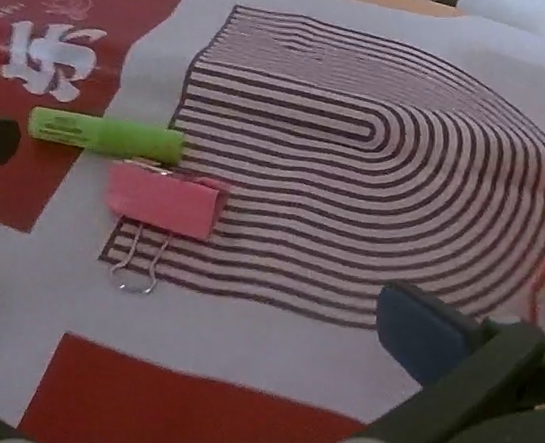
Question: Need the closer of the point at column 84, row 26 and the point at column 354, row 291 to the camera.
Answer: the point at column 354, row 291

Question: What's the depth to the point at column 72, row 84? No need to be exact. Say it as you would aloud.
Answer: thirty-two centimetres

Question: Need to know the nearer one: the point at column 515, row 366 or the point at column 225, row 34.
Answer: the point at column 515, row 366

Question: Need depth of the point at column 157, row 147 from the camera. No need to be exact. Say it as you would aloud.
Answer: twenty-nine centimetres

Question: Judging from the image, how far is the point at column 84, row 26 from the point at column 354, row 291? No need to be exact. Say it as you would aloud.
Answer: twenty-two centimetres

Question: Tell me how far into the scene the point at column 279, row 156 sits, measured from the camera. No need to be exact. Say it as you would aloud.
Answer: thirty centimetres

